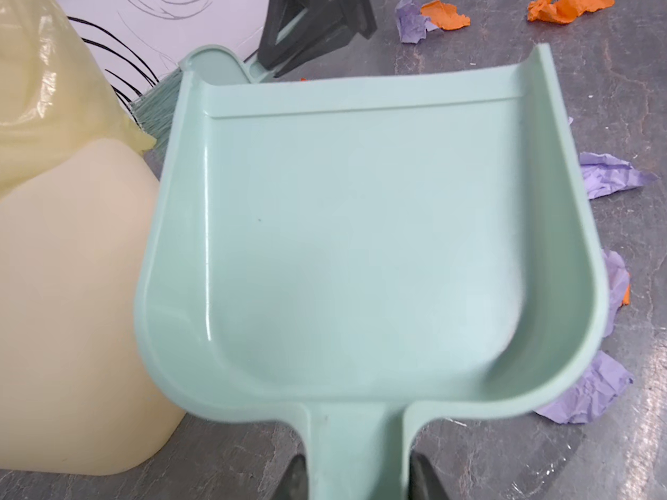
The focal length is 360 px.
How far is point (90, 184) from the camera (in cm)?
18.6
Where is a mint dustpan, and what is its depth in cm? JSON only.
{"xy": [373, 278], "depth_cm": 13.1}
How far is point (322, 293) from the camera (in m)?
0.131
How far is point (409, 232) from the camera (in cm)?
13.4
